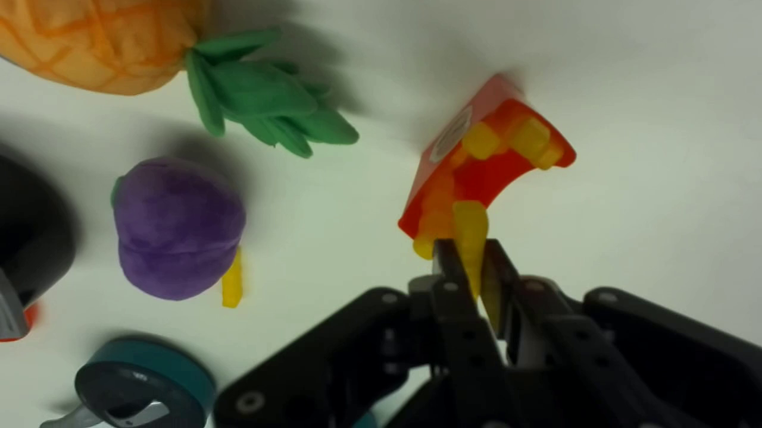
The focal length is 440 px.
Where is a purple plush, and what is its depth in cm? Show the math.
Pixel: (178, 207)
Endpoints: (150, 294), (194, 163)
Apparent size = sqrt((194 - 150)^2 + (294 - 163)^2) = 138 px
Real size: about 7.6 cm
Distance = focal length * real size / apparent size = 440 * 7.6 / 138 = 24.2 cm
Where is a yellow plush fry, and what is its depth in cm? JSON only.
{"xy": [469, 211], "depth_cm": 16.2}
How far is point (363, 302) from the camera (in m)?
0.12
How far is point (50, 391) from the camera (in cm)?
42.5
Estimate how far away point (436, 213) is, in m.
0.19
